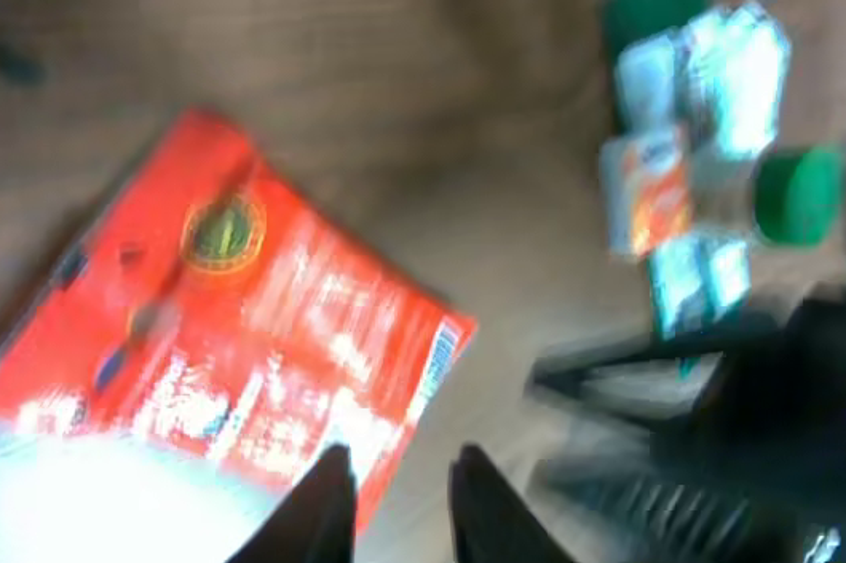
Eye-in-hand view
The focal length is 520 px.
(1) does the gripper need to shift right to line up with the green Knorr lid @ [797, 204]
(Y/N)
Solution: Y.
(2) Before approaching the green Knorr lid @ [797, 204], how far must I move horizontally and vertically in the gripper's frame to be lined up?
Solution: Go 0.250 metres right and 0.023 metres down.
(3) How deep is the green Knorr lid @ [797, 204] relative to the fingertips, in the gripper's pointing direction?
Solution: 0.242 metres or so.
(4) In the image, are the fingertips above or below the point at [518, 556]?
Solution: The fingertips appear above the point at [518, 556] in the image.
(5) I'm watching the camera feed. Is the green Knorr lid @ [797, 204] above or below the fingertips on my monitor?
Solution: The green Knorr lid @ [797, 204] appears above the fingertips in the picture.
